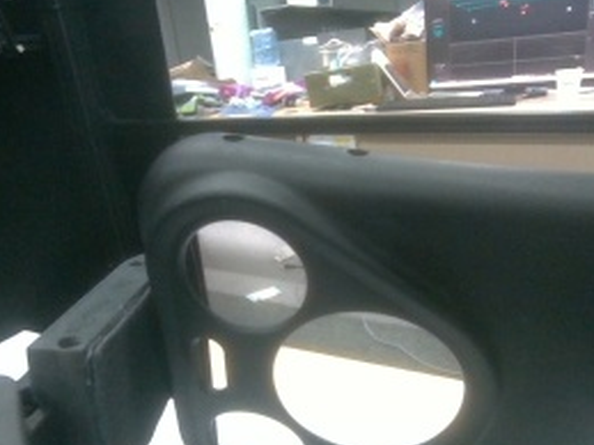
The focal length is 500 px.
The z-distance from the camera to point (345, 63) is 181 centimetres.
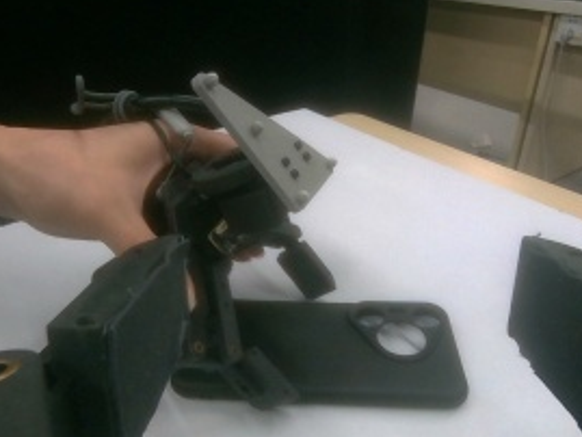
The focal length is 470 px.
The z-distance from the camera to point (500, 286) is 34 centimetres.
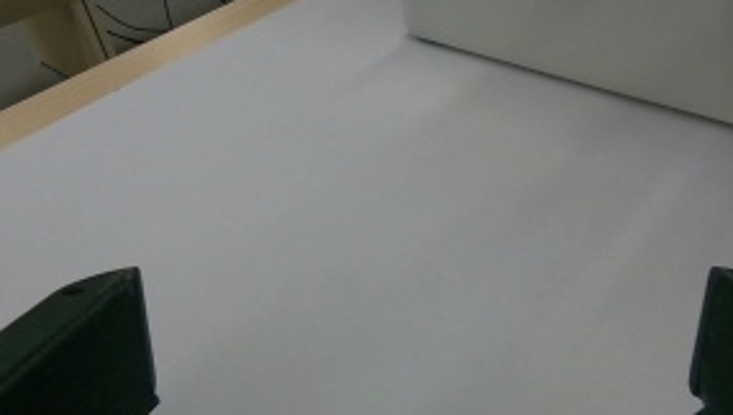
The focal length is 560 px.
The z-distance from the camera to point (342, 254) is 26 centimetres.
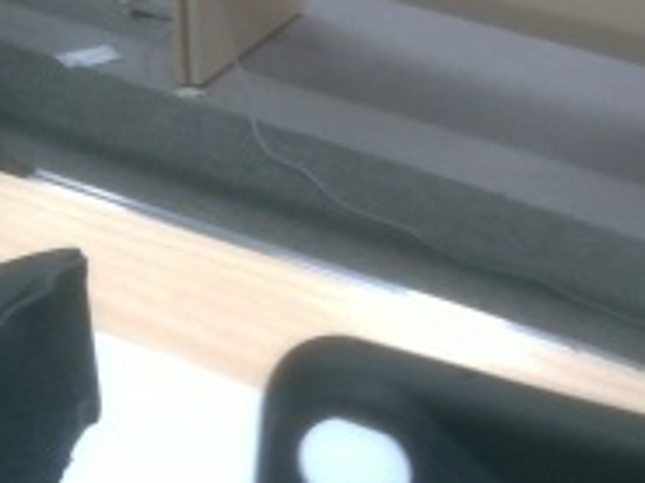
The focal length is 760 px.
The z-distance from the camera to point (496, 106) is 191 centimetres.
